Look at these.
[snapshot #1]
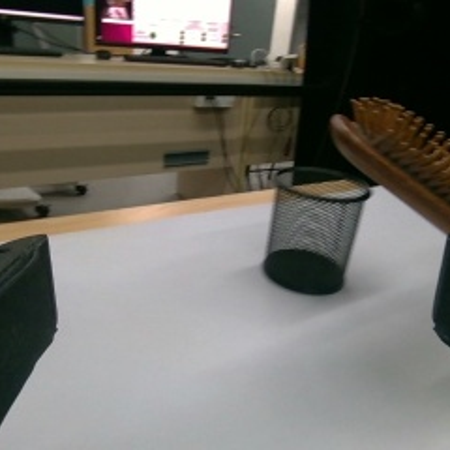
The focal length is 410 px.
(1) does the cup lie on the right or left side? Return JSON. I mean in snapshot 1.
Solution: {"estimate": "right"}
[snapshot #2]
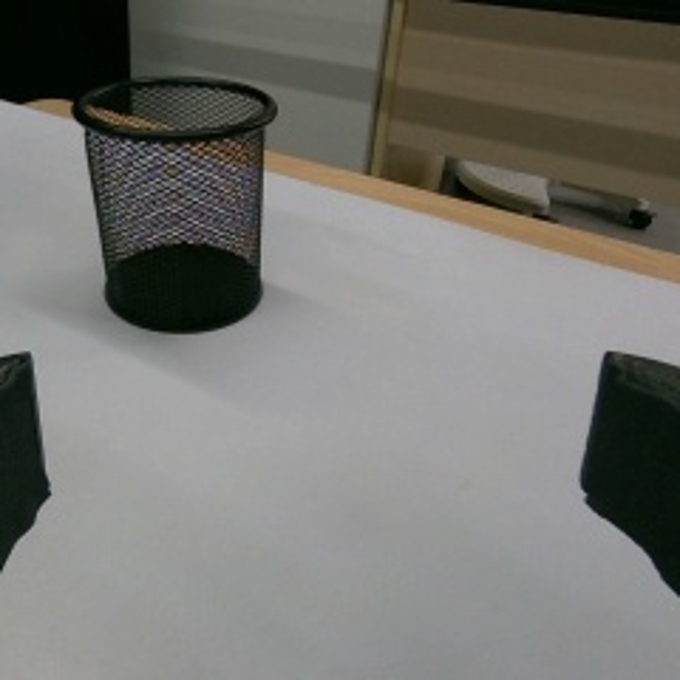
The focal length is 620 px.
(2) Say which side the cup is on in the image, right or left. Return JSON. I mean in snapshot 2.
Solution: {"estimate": "left"}
